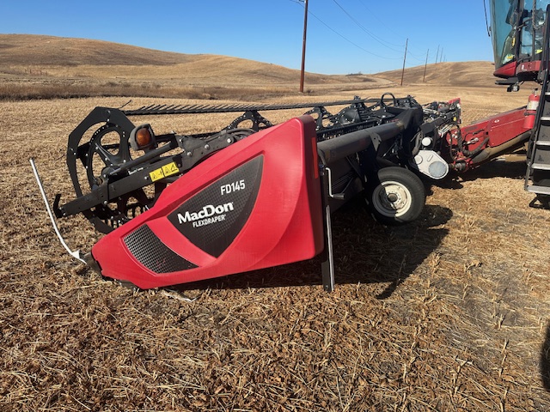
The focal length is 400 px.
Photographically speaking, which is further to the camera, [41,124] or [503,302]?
[41,124]

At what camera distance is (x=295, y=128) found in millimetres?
2309

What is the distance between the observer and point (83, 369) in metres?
2.25

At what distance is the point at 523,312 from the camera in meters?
2.87

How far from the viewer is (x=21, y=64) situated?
40.1 metres

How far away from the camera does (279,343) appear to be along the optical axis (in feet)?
8.14

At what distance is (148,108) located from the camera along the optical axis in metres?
3.66

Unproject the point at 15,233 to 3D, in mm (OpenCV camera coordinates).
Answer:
(-2645, 275, 4059)

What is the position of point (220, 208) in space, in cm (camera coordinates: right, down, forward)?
(-35, 1, 259)

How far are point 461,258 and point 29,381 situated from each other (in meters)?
3.42

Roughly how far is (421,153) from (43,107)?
15.3 metres

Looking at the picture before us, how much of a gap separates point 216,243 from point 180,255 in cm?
31

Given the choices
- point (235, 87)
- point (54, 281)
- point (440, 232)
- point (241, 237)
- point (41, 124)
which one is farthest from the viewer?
point (235, 87)

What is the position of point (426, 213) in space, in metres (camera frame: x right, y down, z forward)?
(1.82, 0.09, 4.79)

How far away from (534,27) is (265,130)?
6010 mm

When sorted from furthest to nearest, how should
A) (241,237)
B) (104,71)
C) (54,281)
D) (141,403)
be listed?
(104,71) → (54,281) → (241,237) → (141,403)

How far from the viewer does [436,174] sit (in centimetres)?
512

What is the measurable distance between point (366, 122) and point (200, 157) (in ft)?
10.2

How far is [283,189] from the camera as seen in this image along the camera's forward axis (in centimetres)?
235

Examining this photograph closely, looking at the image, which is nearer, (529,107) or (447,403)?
(447,403)

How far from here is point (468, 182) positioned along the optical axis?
6.33 metres

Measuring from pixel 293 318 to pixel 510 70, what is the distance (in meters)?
6.39

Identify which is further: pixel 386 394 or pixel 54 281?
pixel 54 281
